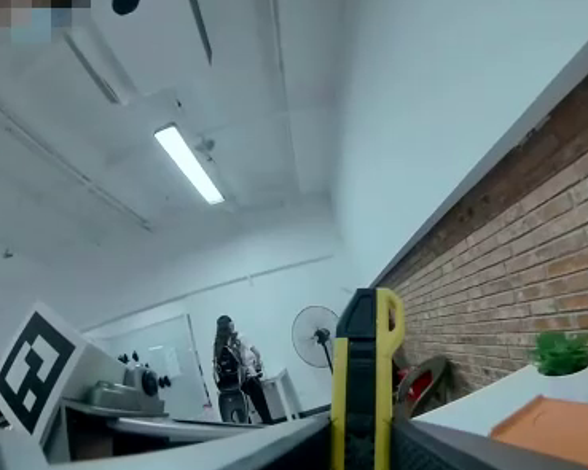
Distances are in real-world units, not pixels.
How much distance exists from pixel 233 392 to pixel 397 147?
243.8cm

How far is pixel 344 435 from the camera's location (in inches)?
3.13

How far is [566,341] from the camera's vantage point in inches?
9.10

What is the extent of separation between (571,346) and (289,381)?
10.723 feet

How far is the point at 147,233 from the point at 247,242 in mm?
1805

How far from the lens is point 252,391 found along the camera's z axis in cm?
221.4

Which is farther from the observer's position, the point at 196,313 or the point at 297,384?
the point at 196,313

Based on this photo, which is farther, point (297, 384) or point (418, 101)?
point (297, 384)

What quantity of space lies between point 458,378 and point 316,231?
9.278 feet

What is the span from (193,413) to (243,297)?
1.97 meters

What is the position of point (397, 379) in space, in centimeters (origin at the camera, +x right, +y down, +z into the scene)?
(91.1, 131.2, 178.2)

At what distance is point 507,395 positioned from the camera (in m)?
0.34

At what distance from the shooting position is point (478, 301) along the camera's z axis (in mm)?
872

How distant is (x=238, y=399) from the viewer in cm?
202.3

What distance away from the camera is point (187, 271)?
368.5cm

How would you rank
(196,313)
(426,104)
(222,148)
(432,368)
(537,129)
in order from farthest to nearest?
(196,313) → (222,148) → (432,368) → (426,104) → (537,129)

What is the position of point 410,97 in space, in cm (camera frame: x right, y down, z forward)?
(48.5, -65.9, 100.7)

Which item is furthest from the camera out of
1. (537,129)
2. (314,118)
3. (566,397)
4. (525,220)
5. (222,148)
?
(222,148)

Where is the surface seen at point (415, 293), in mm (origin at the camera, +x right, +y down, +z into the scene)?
(914, 424, 1636)

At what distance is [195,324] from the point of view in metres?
3.38

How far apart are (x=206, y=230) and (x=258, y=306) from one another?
1.48m

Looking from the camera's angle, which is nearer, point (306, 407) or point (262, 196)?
point (306, 407)

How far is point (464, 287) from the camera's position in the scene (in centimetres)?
98.2
